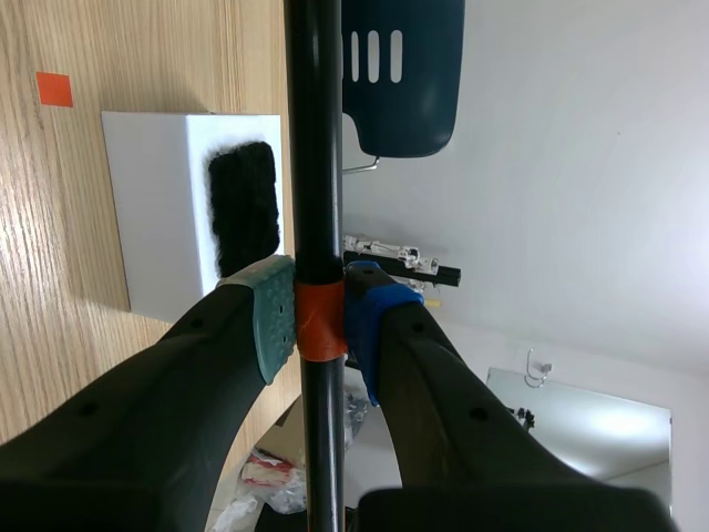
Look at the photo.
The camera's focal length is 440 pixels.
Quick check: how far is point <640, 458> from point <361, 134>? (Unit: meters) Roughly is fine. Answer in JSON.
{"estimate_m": 2.26}
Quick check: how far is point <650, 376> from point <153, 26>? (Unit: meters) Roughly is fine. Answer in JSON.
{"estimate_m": 2.67}
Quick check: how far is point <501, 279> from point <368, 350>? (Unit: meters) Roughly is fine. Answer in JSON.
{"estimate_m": 2.15}
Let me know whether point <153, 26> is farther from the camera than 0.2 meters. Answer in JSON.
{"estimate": true}
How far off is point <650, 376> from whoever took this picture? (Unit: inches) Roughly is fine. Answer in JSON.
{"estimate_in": 88}
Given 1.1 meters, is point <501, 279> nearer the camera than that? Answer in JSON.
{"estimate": false}
